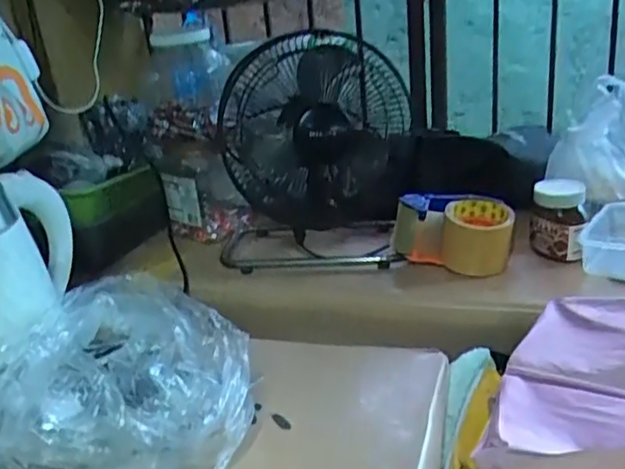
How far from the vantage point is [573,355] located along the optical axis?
2.137ft

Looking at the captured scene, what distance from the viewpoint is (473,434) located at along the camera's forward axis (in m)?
0.638

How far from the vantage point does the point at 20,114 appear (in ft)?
2.913

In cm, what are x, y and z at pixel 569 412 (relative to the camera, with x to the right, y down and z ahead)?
(23.4, 16.2, 59.2)

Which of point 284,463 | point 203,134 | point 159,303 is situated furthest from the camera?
point 203,134

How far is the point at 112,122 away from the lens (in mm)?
1085

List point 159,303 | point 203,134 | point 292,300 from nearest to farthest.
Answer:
point 159,303 < point 292,300 < point 203,134

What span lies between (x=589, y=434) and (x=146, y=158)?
31.53 inches

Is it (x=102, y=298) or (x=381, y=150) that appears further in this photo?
(x=381, y=150)

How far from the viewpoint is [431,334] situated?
87.0 centimetres

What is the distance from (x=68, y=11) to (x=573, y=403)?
3.277ft

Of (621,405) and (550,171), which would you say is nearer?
(621,405)

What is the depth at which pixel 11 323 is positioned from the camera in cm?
68.3

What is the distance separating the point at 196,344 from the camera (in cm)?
63.8

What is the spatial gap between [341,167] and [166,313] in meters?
0.356

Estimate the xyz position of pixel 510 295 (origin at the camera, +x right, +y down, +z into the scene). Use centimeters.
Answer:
(25.8, 7.9, 84.5)

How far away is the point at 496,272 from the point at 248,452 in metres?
0.464

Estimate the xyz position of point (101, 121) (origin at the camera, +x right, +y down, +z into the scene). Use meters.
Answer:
(-0.353, -0.188, 1.080)

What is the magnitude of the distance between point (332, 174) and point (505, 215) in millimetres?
249

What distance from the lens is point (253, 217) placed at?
3.682 ft

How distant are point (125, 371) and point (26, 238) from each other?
0.224m

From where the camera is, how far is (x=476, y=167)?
3.438 feet

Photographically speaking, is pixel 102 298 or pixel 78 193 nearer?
pixel 102 298
